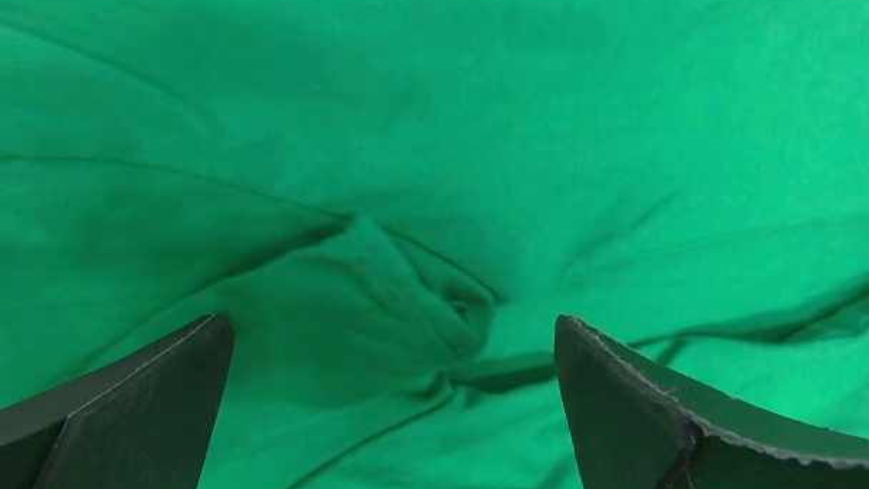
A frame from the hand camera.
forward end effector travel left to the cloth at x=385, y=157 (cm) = 4.4
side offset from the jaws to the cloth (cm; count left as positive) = 0.2
